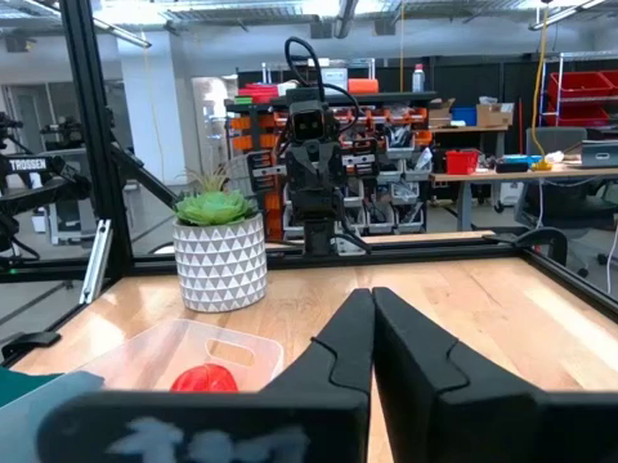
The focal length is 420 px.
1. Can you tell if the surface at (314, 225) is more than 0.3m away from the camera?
Yes
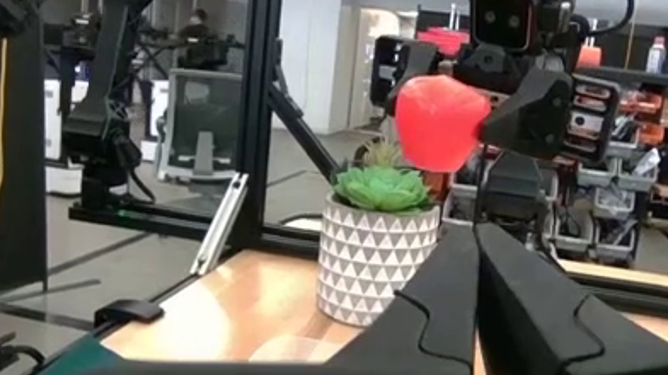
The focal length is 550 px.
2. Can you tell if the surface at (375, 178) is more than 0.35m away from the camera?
Yes
